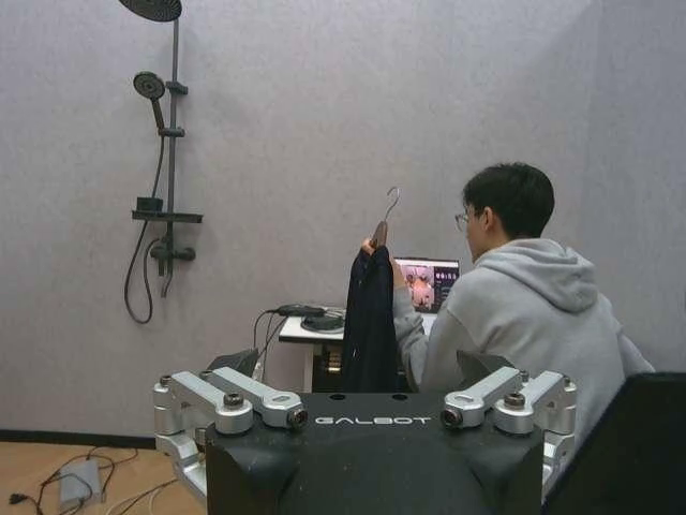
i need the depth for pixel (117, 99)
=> Around 168 centimetres
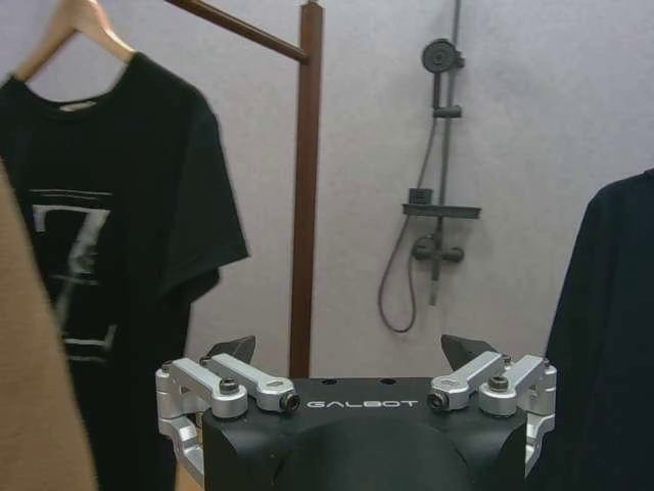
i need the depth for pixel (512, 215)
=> Around 141 centimetres
